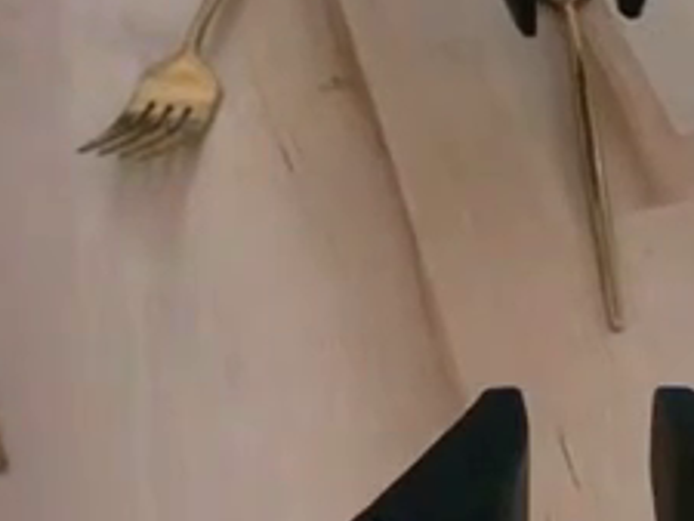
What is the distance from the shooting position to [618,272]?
11.27 inches

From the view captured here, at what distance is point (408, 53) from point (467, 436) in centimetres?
26.7

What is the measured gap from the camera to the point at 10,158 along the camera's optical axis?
1.068ft

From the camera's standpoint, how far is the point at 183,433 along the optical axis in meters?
0.267

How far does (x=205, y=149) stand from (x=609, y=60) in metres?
0.138

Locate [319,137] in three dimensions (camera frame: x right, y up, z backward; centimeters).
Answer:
(-0.7, 3.9, -32.3)

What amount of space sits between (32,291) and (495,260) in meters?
0.129

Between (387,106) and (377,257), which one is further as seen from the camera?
(387,106)

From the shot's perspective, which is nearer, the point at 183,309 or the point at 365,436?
the point at 365,436

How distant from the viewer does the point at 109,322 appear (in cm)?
28.8

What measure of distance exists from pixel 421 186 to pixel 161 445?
0.107 m

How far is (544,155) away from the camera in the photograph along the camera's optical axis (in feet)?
1.029

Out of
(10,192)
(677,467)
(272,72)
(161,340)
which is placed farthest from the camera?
(272,72)

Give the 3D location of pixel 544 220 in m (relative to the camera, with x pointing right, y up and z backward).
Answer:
(0.060, 0.012, -0.299)

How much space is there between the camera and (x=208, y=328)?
28.5 centimetres

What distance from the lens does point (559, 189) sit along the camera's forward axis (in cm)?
30.6

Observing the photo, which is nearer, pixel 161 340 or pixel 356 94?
pixel 161 340

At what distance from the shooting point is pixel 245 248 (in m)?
0.300

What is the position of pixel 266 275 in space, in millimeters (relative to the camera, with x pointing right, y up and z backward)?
(-21, -4, -294)

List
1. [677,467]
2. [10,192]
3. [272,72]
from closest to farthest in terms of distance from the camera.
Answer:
1. [677,467]
2. [10,192]
3. [272,72]

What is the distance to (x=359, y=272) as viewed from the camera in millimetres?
292

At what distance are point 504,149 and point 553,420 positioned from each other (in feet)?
0.314

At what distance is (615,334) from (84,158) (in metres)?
0.170
